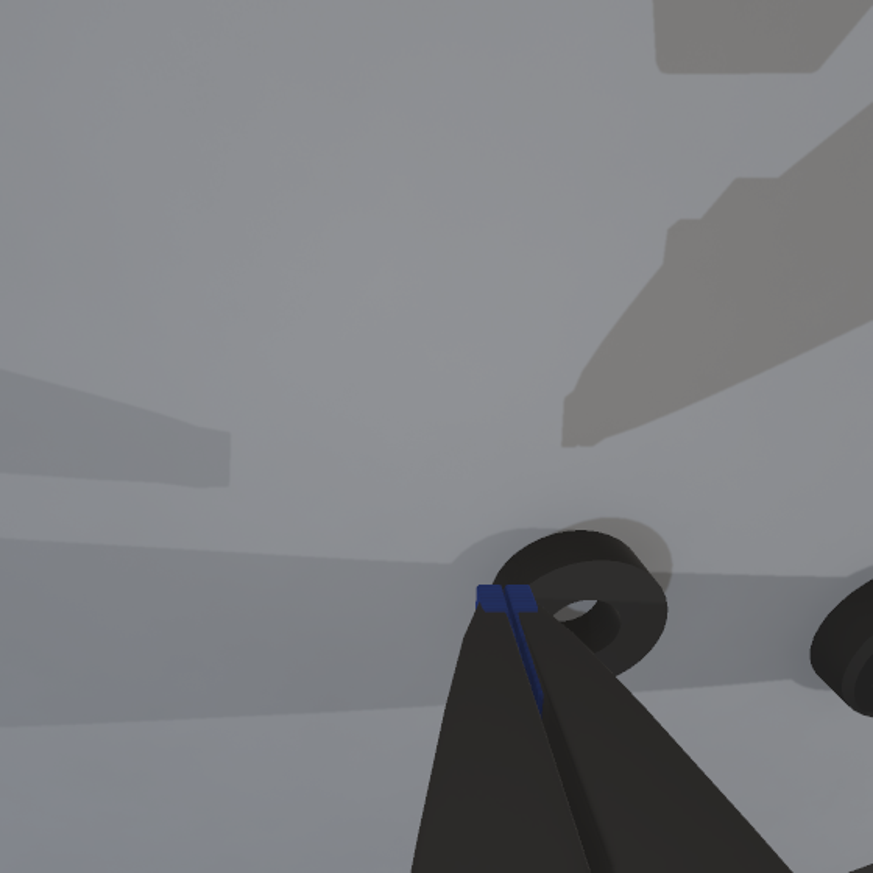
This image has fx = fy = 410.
Sideways, where's the roll of tape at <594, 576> compared to the fingertips? -> Right 0.047 metres.
Find: distance between gripper tips and the point at <560, 532>. -> 0.085 metres.
Measure how far the point at <49, 775> sits above or below the gripper's centerline in the wrist view. -> Down 0.154 metres.
Tell me which way, left or right, the TCP should go for the point at <814, 735>. -> Right.
Compute the distance along the gripper's forward axis from the finger tips to the roll of tape. -> 0.056 metres.
Is the point at <814, 735> beyond where the jaws end up after a 0.053 metres advance along their pointing direction? Return a boolean. -> True
Give the along-axis distance from the fingertip plane to the point at <49, 775>. -> 0.081 metres.
In order to align with the point at <49, 775>, should the arm translate left or right? -> Left.
